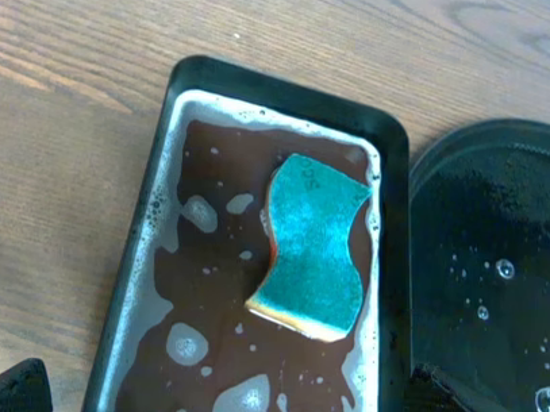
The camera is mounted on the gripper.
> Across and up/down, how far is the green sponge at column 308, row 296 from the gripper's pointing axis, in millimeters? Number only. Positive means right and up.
[51, -89]
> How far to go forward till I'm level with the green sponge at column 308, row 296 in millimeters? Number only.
162
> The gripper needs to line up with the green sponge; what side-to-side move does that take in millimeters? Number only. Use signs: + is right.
51
